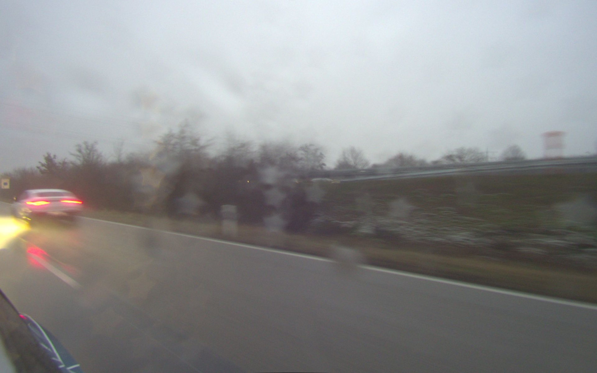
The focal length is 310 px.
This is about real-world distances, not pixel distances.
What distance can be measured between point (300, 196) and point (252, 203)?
19.6ft

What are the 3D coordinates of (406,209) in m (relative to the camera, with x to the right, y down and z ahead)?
(5.89, 1.24, 16.25)

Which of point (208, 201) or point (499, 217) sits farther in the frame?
point (208, 201)

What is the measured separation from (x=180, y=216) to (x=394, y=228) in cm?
1250

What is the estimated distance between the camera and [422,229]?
14648mm

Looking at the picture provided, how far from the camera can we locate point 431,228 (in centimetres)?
1436

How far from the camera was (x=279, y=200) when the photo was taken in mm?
17401

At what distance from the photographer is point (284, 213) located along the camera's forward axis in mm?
20514

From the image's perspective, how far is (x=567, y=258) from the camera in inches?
345

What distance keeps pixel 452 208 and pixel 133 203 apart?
2186 cm

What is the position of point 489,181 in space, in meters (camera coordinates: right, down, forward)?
(9.50, -0.21, 15.09)

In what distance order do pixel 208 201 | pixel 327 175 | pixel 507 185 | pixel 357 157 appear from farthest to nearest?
pixel 357 157 → pixel 327 175 → pixel 208 201 → pixel 507 185

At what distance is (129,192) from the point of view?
79.1 feet

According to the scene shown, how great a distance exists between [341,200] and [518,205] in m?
9.22

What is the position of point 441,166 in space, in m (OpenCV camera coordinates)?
(9.07, -1.15, 19.10)

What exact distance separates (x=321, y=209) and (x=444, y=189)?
7.38m

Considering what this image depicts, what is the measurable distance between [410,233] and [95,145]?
45.4m

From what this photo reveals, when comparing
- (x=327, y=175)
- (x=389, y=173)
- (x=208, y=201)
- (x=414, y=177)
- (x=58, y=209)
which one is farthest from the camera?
(x=327, y=175)

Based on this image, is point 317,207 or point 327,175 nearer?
point 317,207

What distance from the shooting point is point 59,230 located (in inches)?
453

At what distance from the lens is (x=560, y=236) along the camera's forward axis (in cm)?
1114

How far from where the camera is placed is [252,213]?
15212 millimetres

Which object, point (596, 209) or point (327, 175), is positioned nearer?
point (596, 209)
